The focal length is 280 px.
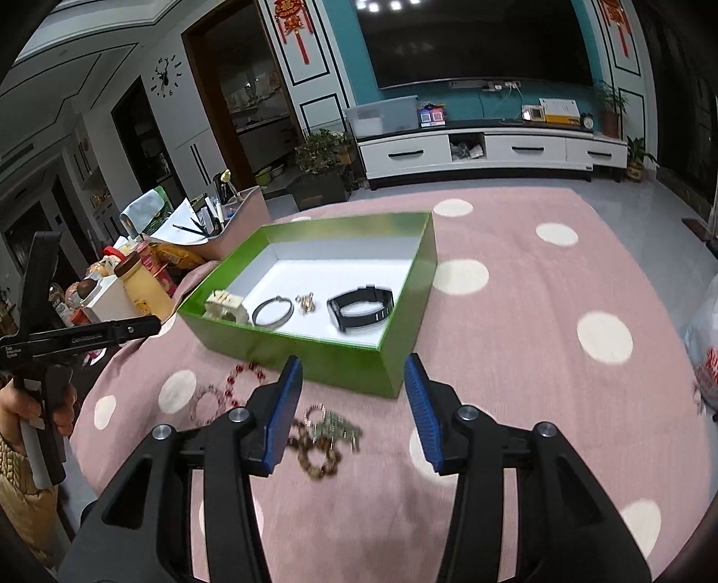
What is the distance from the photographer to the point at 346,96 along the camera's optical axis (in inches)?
66.98

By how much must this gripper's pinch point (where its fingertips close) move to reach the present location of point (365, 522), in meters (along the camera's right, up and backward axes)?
(0.006, -0.128, -0.016)

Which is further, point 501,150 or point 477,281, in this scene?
point 501,150

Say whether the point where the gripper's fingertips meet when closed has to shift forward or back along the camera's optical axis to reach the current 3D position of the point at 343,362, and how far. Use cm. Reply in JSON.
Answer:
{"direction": "forward", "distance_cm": 7.4}

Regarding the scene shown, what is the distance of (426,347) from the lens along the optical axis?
257 millimetres

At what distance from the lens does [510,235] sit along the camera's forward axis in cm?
35.9

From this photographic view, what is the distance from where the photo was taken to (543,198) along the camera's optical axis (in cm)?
41.3

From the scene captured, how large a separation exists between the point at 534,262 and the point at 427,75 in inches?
73.46

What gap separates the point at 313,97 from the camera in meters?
1.75

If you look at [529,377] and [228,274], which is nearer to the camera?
[529,377]

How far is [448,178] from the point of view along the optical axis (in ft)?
5.58

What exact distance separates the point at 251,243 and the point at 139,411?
31.5 cm

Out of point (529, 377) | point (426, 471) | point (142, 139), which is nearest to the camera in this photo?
point (426, 471)

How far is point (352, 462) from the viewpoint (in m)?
0.19

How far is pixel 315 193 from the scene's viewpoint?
1821mm

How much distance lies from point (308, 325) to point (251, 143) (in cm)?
329.8

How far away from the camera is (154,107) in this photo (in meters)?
1.94

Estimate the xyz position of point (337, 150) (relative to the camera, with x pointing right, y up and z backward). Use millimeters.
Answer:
(-132, 1049, -1871)

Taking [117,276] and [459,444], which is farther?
[117,276]

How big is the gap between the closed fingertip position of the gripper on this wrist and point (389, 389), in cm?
9.5

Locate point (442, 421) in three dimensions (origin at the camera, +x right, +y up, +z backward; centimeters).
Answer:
(2.6, -3.9, -7.4)

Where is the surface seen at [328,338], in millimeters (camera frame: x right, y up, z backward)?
(-30, -52, -300)

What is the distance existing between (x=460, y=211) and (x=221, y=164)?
270.9cm

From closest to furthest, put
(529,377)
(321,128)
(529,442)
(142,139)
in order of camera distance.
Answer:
(529,442)
(529,377)
(321,128)
(142,139)

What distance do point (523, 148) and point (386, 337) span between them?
184.5cm

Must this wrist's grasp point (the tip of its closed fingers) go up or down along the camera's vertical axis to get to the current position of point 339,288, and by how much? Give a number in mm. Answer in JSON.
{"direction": "up", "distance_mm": 41}

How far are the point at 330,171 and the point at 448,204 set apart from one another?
1548mm
